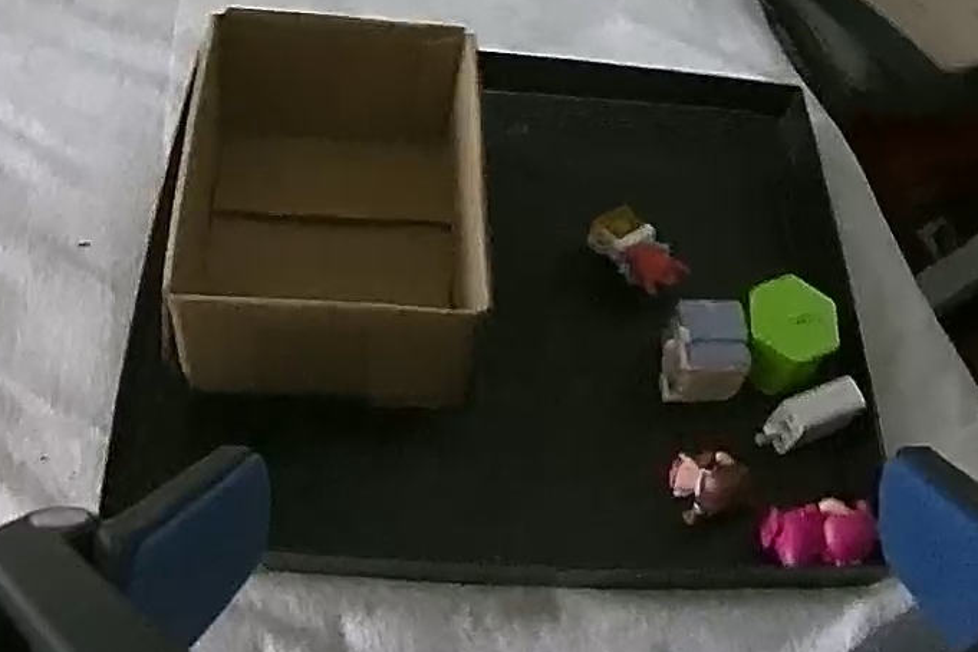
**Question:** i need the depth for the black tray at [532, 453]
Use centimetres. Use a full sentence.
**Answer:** From the viewpoint of this photo, the black tray at [532, 453] is 53.1 cm away.

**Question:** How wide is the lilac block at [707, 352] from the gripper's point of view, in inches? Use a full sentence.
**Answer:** The lilac block at [707, 352] is approximately 1.8 in in width.

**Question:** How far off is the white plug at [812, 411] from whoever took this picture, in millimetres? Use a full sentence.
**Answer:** The white plug at [812, 411] appears at a camera distance of 551 mm.

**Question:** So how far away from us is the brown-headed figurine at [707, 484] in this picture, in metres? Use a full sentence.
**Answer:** The brown-headed figurine at [707, 484] appears at a camera distance of 0.519 m.

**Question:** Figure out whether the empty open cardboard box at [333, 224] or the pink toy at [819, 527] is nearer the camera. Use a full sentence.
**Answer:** Of the pink toy at [819, 527] and the empty open cardboard box at [333, 224], the one in front from the camera's view is the pink toy.

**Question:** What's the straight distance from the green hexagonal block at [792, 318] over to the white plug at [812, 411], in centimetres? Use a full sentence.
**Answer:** From the green hexagonal block at [792, 318] to the white plug at [812, 411] it is 5.3 cm.

